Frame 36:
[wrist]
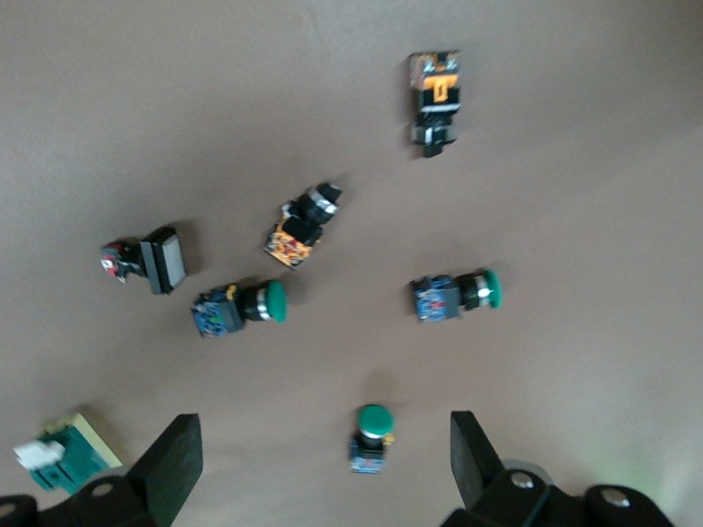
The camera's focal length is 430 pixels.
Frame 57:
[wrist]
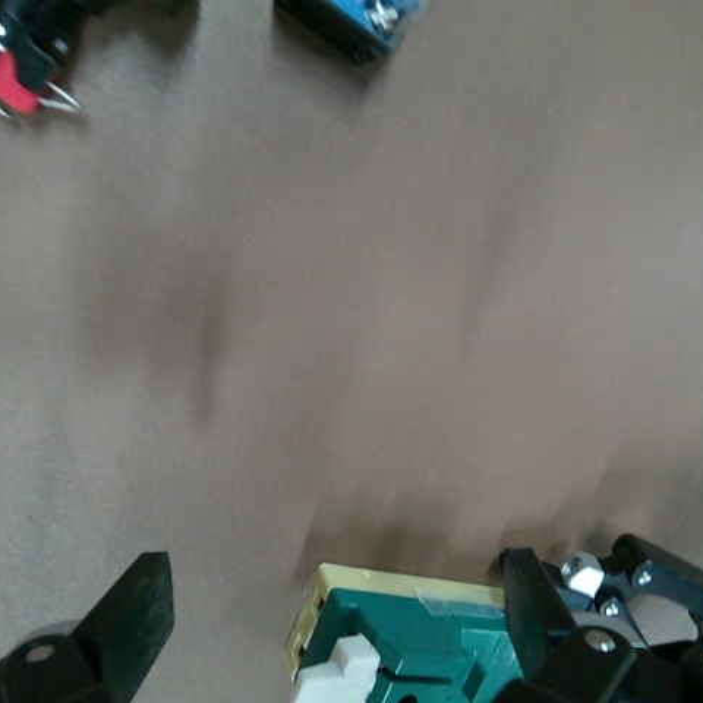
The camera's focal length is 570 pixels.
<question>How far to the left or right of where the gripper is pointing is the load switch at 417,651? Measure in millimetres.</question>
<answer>26 to the right</answer>
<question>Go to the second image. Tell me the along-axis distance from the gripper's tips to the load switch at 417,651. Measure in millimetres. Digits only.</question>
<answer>32</answer>
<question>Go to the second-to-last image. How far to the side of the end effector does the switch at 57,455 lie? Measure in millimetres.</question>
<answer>272 to the left</answer>
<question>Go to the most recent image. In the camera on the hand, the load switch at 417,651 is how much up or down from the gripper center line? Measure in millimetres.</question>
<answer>50 down</answer>
